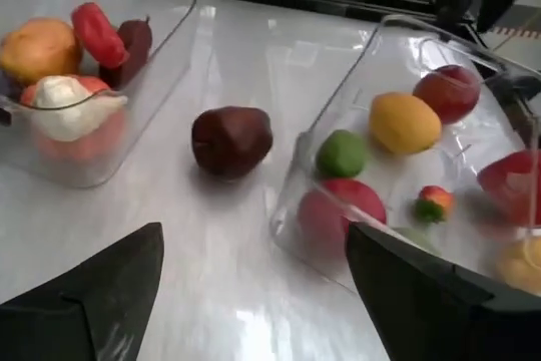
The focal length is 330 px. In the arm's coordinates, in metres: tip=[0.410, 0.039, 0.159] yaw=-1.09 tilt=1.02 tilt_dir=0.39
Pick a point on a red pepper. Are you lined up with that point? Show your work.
Red pepper: pixel (96, 34)
Where the gripper would land if lowered straight down: (209, 339)
Offset right in the image ≈ -0.120 m
Offset up in the image ≈ 0.237 m
Image right, in the arm's axes = (cos(yaw), sin(yaw)) = (cos(-1.09), sin(-1.09)) = (0.462, -0.887)
Image up, in the arm's axes = (-sin(yaw), cos(yaw)) = (0.887, 0.462)
Move = offset right · image right + offset up · image up = -0.120 · (0.462, -0.887) + 0.237 · (0.887, 0.462) = (0.155, 0.216) m
Goal = tip + move = (0.410, 0.039) + (0.155, 0.216) = (0.565, 0.255) m
Length of the move = √(0.155² + 0.216²) = 0.266 m
Lined up (within 0.02 m)? 0.266 ≥ 0.02, so no
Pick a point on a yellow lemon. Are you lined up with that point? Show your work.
Yellow lemon: pixel (404, 119)
Where the gripper would land if lowered straight down: (209, 339)
Offset right in the image ≈ 0.184 m
Offset up in the image ≈ 0.195 m
Image right, in the arm's axes = (cos(yaw), sin(yaw)) = (cos(-1.09), sin(-1.09)) = (0.462, -0.887)
Image up, in the arm's axes = (-sin(yaw), cos(yaw)) = (0.887, 0.462)
Move = offset right · image right + offset up · image up = 0.184 · (0.462, -0.887) + 0.195 · (0.887, 0.462) = (0.258, -0.073) m
Goal = tip + move = (0.410, 0.039) + (0.258, -0.073) = (0.668, -0.034) m
Length of the move = √(0.258² + (-0.073)²) = 0.268 m
Lined up (within 0.02 m)? 0.268 ≥ 0.02, so no
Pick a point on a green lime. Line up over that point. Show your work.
Green lime: pixel (342, 154)
Where the gripper would land if lowered straight down: (209, 339)
Offset right in the image ≈ 0.105 m
Offset up in the image ≈ 0.138 m
Image right, in the arm's axes = (cos(yaw), sin(yaw)) = (cos(-1.09), sin(-1.09)) = (0.462, -0.887)
Image up, in the arm's axes = (-sin(yaw), cos(yaw)) = (0.887, 0.462)
Move = offset right · image right + offset up · image up = 0.105 · (0.462, -0.887) + 0.138 · (0.887, 0.462) = (0.171, -0.029) m
Goal = tip + move = (0.410, 0.039) + (0.171, -0.029) = (0.581, 0.010) m
Length of the move = √(0.171² + (-0.029)²) = 0.173 m
Lined up before moving (within 0.02 m)? 0.173 ≥ 0.02, so no
